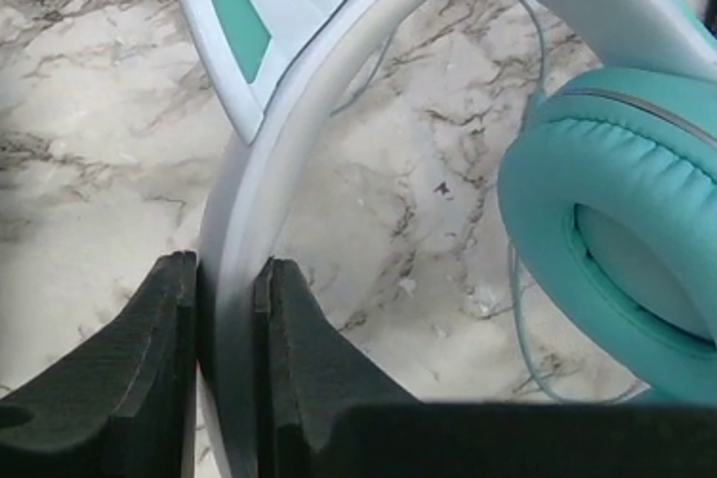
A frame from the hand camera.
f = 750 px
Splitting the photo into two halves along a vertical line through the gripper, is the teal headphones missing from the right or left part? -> Left.
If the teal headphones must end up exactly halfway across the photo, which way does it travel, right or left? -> Left.
